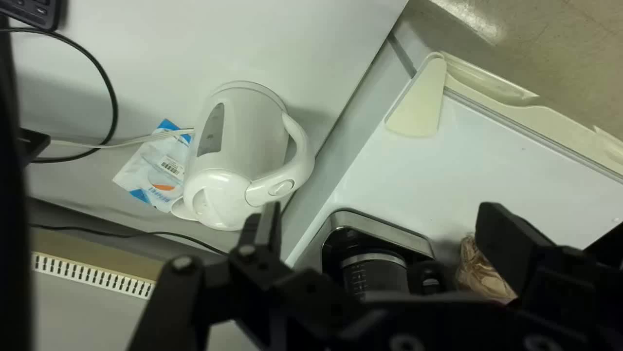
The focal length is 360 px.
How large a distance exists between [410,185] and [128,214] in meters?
0.641

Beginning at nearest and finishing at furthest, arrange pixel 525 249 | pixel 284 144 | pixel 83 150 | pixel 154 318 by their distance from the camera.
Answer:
pixel 154 318 → pixel 525 249 → pixel 284 144 → pixel 83 150

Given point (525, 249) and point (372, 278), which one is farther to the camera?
point (372, 278)

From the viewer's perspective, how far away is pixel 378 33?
59.3 cm

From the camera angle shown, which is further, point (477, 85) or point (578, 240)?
point (578, 240)

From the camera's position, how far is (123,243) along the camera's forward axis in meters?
0.915

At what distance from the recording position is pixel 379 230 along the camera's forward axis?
0.599 metres

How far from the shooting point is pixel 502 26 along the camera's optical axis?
4.506 ft

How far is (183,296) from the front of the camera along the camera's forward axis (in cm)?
9.2

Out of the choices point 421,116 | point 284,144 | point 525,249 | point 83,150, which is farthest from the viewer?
point 83,150

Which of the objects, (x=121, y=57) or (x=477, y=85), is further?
(x=121, y=57)

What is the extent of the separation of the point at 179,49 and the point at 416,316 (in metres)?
0.624

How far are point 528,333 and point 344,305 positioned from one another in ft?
0.128

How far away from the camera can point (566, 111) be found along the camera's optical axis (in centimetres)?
58.8

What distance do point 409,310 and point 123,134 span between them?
0.741m

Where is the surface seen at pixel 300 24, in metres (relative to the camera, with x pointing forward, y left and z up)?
(0.582, 0.019, 0.248)

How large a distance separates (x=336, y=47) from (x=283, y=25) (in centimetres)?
9.4

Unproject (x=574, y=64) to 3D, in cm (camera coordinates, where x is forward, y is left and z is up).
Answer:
(145.9, -107.0, 45.8)

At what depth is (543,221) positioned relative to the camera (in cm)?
63.8

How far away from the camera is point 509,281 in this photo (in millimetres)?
135

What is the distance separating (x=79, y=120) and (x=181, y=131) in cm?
19.4

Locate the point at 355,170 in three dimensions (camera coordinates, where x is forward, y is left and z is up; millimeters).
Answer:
(580, -69, 10)

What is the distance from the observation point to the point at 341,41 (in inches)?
23.64
